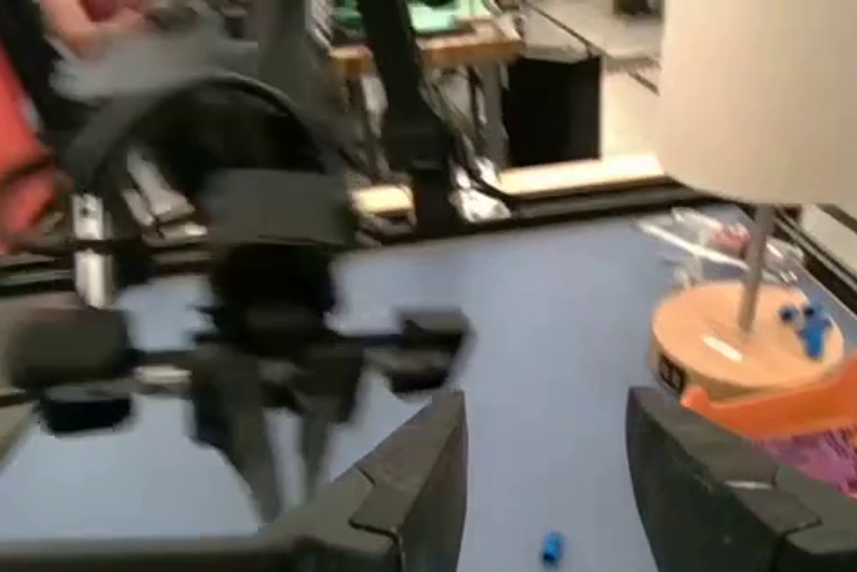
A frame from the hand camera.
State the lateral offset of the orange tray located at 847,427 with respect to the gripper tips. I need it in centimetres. My estimate is 23.4 centimetres right.
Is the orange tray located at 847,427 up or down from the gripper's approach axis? The gripper should go down.
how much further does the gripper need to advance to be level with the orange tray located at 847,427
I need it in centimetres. 25.3 centimetres or so.
